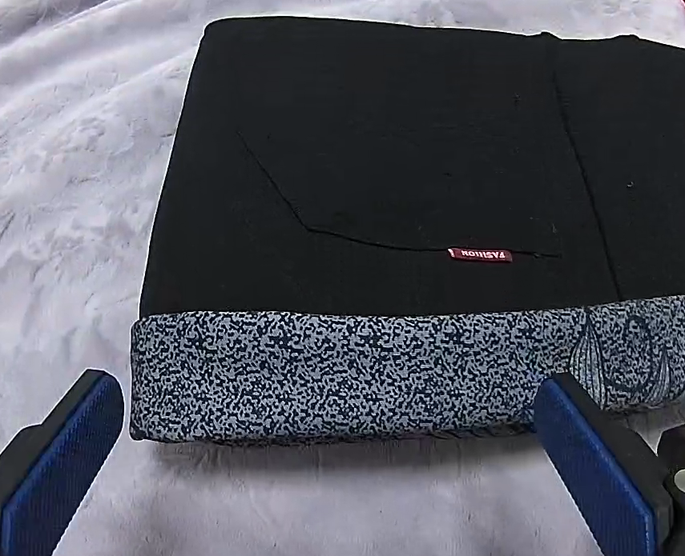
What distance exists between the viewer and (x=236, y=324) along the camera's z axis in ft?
0.433

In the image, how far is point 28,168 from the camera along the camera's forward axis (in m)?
0.225

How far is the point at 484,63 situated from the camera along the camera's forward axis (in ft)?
0.638

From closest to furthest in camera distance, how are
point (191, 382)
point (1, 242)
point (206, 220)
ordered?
point (191, 382) < point (206, 220) < point (1, 242)

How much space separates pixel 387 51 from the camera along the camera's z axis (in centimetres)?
19.6

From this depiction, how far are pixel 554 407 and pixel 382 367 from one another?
4.7 cm

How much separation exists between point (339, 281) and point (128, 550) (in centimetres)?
11.5

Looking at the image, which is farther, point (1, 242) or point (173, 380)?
point (1, 242)

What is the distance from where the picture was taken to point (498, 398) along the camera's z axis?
0.424ft

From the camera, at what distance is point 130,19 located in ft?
0.939

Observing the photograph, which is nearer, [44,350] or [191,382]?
[191,382]

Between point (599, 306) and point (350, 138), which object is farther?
point (350, 138)

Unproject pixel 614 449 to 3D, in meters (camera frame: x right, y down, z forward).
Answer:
(0.050, 0.033, 0.078)

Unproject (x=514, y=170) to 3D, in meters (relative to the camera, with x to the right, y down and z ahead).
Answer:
(0.062, -0.038, 0.168)

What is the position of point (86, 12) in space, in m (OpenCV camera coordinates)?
(-0.193, -0.197, 0.297)

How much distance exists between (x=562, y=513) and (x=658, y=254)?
100 mm

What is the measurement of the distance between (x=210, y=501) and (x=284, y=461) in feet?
0.094

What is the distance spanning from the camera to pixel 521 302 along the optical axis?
0.142m

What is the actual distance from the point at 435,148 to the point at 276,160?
5.6cm

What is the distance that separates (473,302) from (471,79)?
0.103 meters

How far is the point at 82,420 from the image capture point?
88 mm

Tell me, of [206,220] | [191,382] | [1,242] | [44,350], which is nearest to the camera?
[191,382]

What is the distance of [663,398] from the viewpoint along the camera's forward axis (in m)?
0.134
